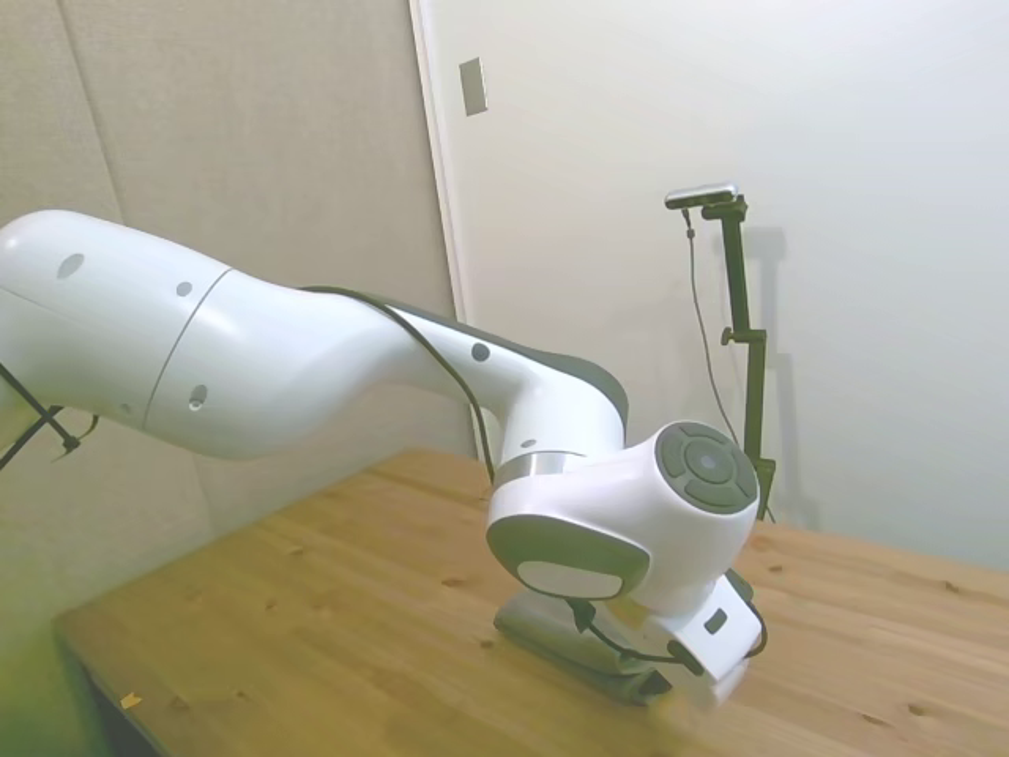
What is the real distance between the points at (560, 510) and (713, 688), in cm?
21.0
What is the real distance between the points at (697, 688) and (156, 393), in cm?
45.5
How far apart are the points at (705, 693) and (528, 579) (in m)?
0.199
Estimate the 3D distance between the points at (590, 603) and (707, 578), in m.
0.215
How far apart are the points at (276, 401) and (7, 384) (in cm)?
12.8
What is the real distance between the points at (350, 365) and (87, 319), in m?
0.134
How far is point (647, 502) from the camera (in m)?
0.378
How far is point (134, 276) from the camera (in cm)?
31.6
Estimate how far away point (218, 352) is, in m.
0.320
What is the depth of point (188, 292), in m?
0.325
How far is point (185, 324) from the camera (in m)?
0.319
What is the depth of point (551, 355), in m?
0.479
